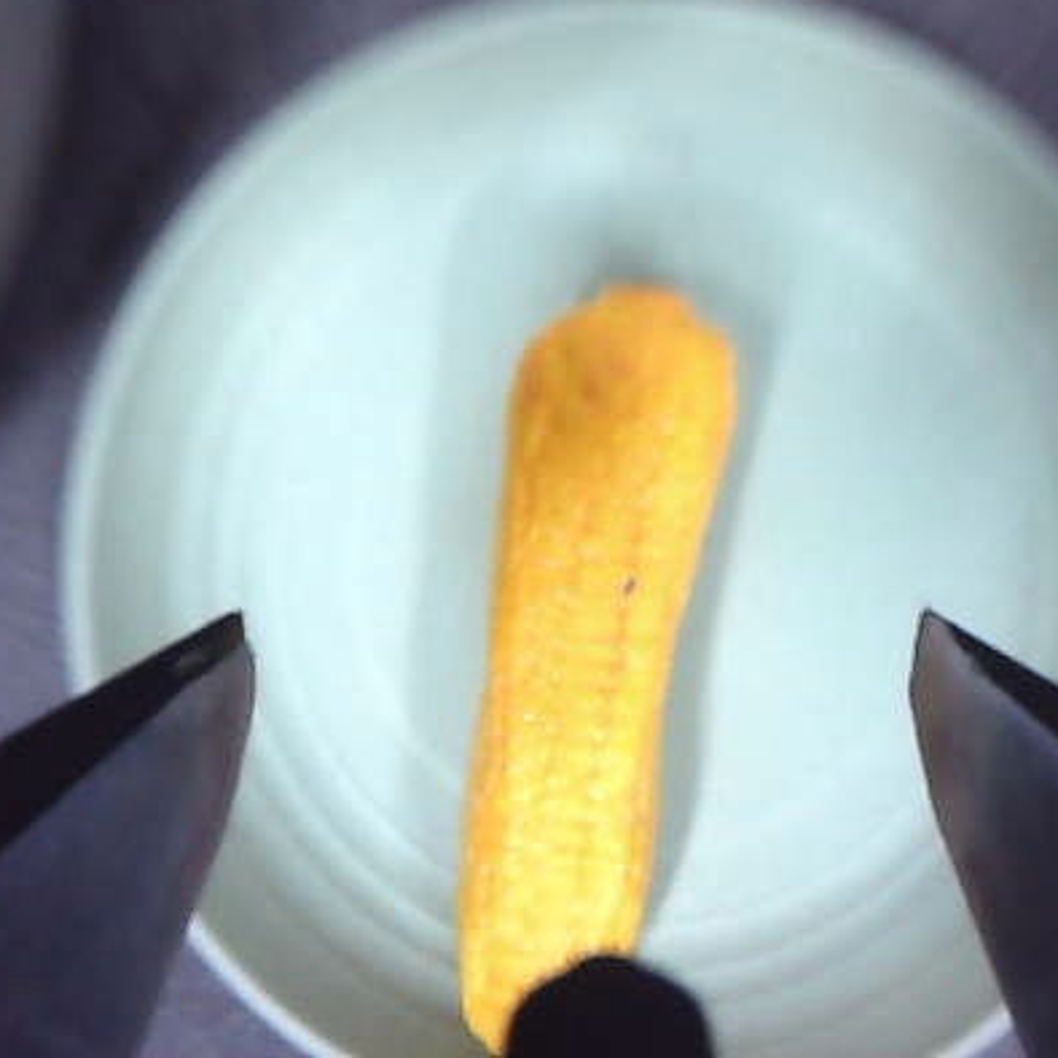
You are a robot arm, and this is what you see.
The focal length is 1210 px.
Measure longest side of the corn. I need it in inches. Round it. It comes to about 4 in.
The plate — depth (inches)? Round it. Estimated at 9 in.
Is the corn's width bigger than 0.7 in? yes
